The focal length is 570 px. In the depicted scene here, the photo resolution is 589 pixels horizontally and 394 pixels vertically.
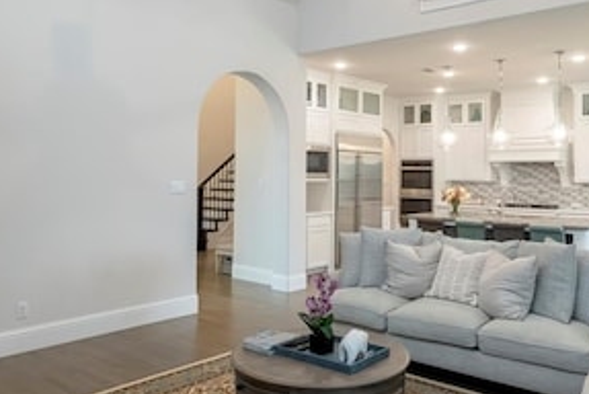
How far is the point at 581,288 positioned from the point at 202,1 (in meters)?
4.27

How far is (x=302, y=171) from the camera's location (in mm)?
6984

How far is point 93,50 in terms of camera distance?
487cm

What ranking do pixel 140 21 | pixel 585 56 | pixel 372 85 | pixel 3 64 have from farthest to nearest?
pixel 372 85, pixel 585 56, pixel 140 21, pixel 3 64

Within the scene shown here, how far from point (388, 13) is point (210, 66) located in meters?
1.94

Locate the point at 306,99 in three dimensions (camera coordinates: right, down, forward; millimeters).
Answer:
(153, -1256, 7211)

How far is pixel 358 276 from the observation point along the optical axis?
4767mm

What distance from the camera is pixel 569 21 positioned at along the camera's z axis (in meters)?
5.18

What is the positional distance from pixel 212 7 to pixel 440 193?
5407mm

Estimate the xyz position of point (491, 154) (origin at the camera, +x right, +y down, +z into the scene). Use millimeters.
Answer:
(3147, -700, 9183)

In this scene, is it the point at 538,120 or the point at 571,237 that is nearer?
the point at 571,237

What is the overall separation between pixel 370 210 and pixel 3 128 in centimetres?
538

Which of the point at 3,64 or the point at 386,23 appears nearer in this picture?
the point at 3,64

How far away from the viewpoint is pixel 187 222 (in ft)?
18.8

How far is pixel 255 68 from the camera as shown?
632 cm

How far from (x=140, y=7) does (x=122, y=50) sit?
0.47 m

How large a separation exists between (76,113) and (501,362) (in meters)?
3.76

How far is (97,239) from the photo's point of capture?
16.5ft

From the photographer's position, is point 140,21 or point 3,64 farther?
point 140,21

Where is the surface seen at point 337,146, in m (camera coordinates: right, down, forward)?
(0.58, -0.71, 7.78)

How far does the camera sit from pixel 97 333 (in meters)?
4.99

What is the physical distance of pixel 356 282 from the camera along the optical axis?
4.77 m

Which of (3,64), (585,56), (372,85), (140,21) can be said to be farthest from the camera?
(372,85)
